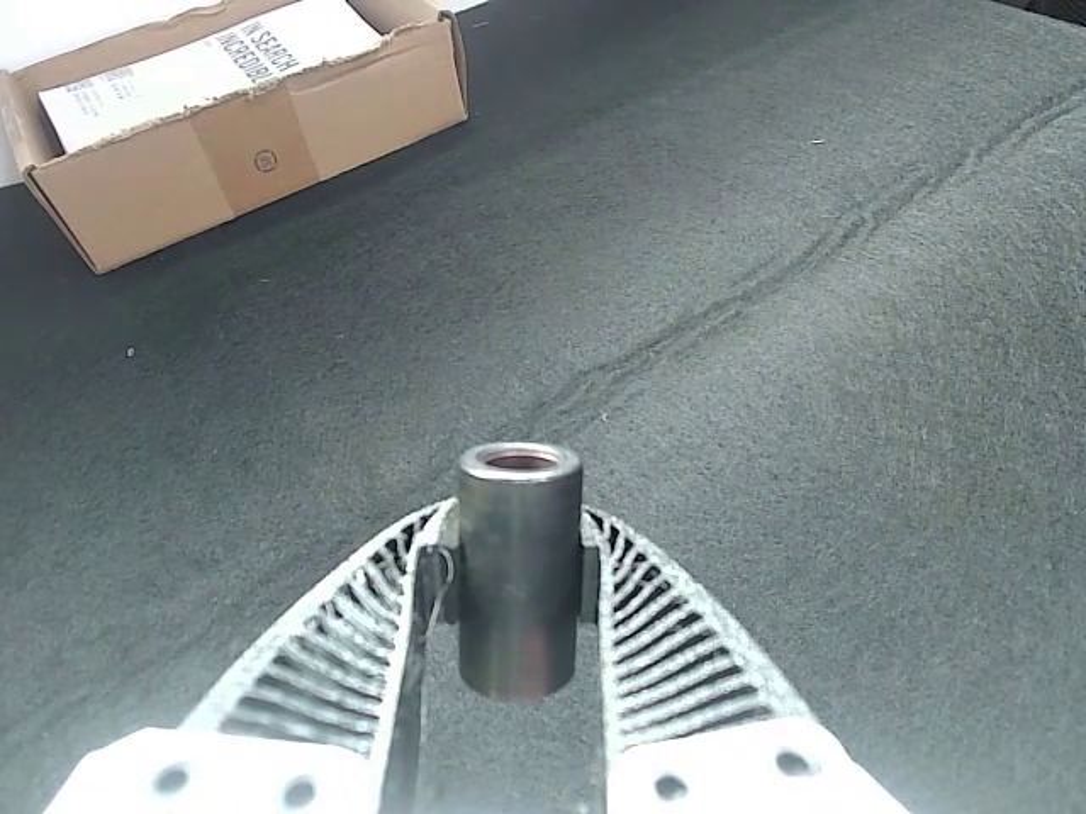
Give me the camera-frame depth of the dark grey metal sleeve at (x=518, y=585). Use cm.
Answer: 11.6cm
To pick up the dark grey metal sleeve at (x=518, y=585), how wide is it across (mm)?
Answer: 20mm
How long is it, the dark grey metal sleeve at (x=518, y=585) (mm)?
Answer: 39mm
